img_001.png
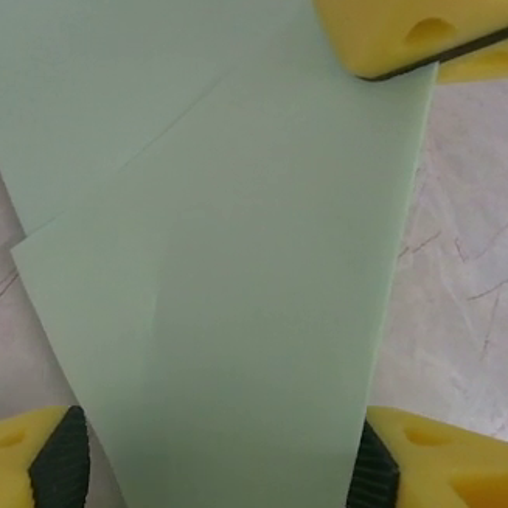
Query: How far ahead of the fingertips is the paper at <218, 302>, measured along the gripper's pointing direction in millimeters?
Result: 16 mm
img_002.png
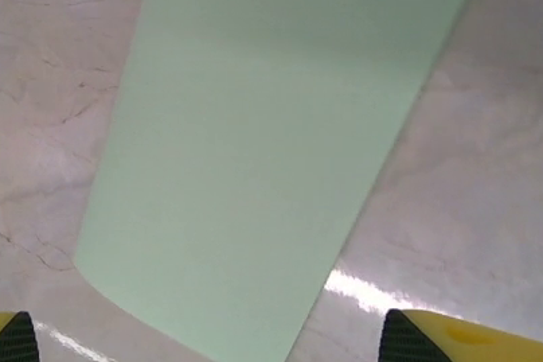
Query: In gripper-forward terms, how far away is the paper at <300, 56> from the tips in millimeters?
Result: 93 mm
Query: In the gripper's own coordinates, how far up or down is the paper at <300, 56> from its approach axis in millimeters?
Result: up: 22 mm
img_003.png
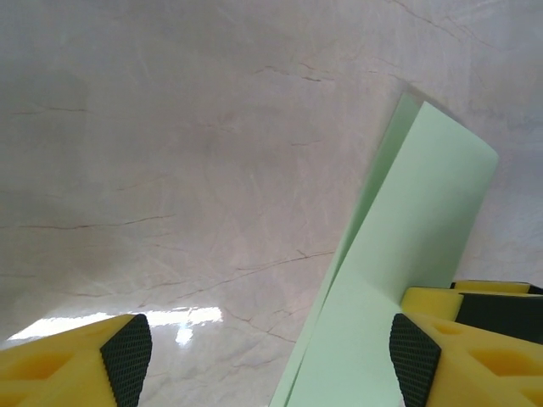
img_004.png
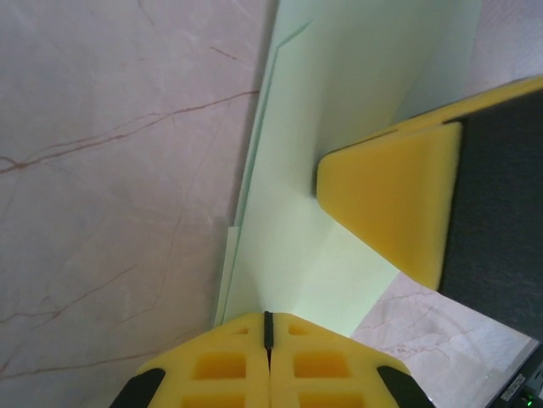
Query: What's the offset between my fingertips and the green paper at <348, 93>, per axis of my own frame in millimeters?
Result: right: 23 mm / up: 59 mm / forward: 32 mm
